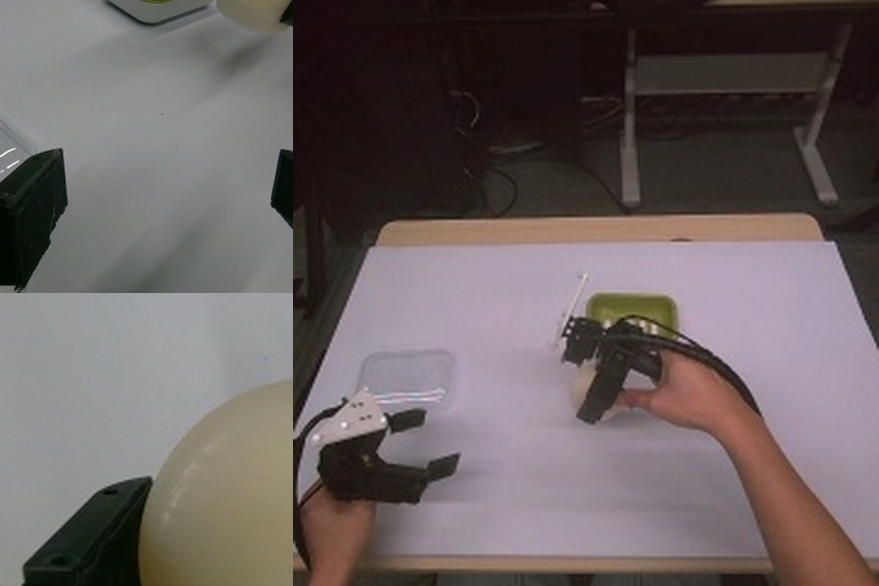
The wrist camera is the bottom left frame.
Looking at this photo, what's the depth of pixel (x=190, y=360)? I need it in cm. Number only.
16.8
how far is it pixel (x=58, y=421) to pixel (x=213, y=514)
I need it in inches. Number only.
4.7
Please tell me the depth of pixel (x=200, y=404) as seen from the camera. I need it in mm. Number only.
166
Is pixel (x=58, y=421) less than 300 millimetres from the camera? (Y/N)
Y
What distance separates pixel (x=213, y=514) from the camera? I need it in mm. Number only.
72
